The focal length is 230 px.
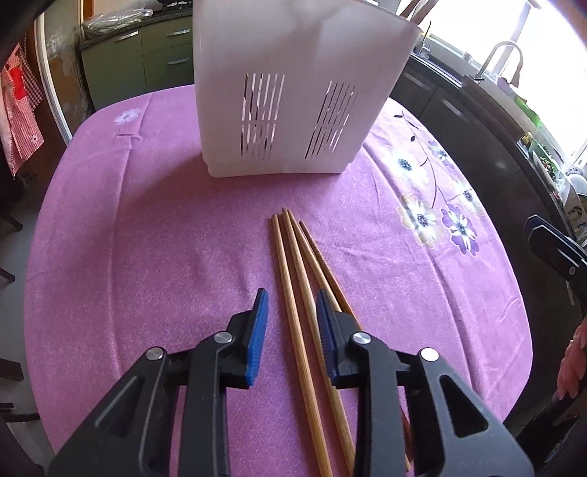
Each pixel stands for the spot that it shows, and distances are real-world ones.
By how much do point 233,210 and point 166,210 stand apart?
56mm

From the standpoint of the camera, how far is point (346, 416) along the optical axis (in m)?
0.113

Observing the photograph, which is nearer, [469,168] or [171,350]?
[171,350]

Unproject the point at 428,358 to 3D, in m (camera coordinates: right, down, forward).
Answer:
(0.049, 0.042, 0.061)

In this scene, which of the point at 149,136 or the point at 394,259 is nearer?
the point at 394,259

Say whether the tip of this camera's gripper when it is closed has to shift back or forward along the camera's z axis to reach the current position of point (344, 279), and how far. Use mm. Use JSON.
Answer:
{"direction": "forward", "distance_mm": 31}

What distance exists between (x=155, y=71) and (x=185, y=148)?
1491 mm

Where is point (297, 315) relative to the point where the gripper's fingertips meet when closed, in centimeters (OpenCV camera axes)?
(0.5, 1.4, 1.1)

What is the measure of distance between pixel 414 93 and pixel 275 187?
0.828m

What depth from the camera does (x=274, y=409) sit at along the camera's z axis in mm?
110

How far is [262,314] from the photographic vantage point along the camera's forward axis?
0.322 feet

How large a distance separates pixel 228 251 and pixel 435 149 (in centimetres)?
35.9

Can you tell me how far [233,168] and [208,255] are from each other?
0.076 meters

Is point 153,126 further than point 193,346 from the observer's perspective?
Yes

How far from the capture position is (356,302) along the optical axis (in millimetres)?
154

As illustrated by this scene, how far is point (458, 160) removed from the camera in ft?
1.989

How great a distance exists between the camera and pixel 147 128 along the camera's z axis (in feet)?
0.668

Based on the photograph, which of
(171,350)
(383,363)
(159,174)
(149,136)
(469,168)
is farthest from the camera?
(469,168)

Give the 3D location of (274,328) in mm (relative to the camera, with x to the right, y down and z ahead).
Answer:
(-11, 56, 136)

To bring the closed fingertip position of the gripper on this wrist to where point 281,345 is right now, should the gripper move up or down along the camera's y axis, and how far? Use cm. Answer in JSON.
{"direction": "down", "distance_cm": 3.2}

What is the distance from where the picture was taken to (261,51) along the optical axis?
91 mm

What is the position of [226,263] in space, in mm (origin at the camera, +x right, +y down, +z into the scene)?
(-44, 16, 151)

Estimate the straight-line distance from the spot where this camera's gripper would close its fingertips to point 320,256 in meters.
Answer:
0.046

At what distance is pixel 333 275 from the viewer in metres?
0.161

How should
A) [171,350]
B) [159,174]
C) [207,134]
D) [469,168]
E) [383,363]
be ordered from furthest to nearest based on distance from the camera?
[469,168] > [159,174] > [207,134] > [171,350] > [383,363]

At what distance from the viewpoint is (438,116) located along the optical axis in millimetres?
591

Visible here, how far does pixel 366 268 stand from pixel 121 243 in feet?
0.634
